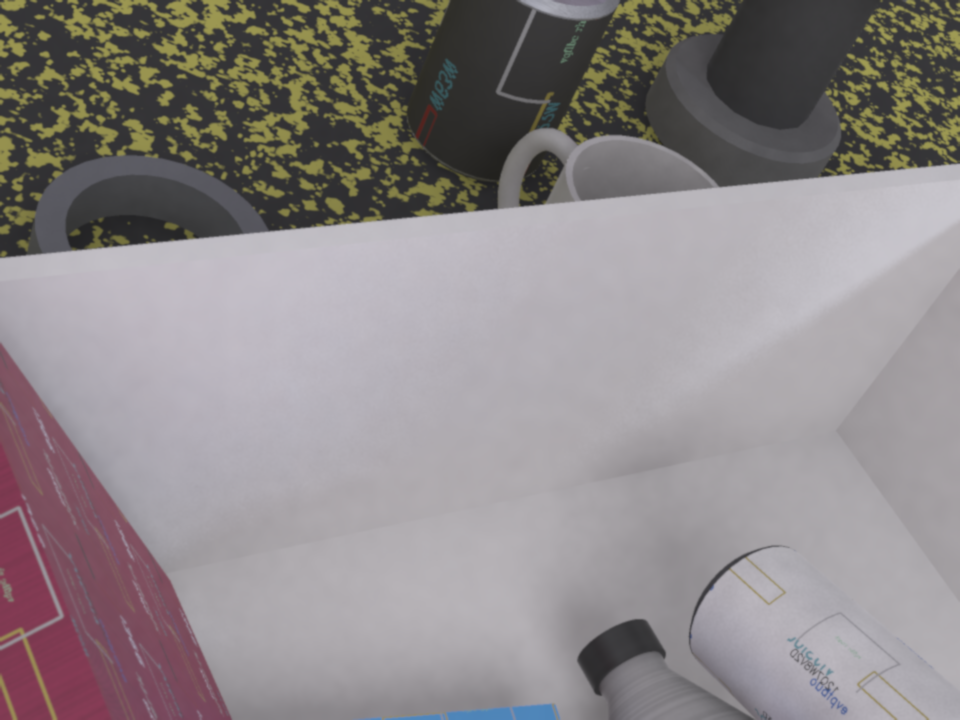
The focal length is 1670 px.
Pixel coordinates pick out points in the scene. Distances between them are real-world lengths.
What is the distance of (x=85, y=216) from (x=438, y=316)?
222mm

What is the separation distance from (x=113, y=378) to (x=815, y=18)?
1.547 ft

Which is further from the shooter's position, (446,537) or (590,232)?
(446,537)

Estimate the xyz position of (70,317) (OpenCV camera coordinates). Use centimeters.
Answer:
(-11.6, -1.2, 47.2)

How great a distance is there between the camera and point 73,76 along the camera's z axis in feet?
2.55

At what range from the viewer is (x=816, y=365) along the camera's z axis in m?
0.72

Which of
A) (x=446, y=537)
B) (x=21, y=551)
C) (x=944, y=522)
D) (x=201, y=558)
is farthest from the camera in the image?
(x=944, y=522)

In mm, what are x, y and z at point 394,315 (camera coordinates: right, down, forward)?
(-28, -15, 546)

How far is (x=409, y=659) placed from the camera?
61.7cm

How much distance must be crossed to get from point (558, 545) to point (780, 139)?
0.31 metres

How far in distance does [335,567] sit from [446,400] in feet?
0.27

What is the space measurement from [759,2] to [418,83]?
0.599 ft

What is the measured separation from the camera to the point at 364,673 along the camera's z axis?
606 mm

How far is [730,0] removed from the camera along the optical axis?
1.04m

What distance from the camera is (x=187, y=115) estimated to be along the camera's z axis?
786mm

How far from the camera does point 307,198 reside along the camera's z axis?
77.6cm

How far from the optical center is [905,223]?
0.66m

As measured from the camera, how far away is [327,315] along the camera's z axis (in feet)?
1.73

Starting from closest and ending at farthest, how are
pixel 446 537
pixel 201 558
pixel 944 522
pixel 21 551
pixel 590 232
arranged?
pixel 21 551 → pixel 590 232 → pixel 201 558 → pixel 446 537 → pixel 944 522

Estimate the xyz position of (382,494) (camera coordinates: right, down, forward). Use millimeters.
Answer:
(-37, 51, 635)

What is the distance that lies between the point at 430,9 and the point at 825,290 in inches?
13.31

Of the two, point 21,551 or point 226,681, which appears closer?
point 21,551
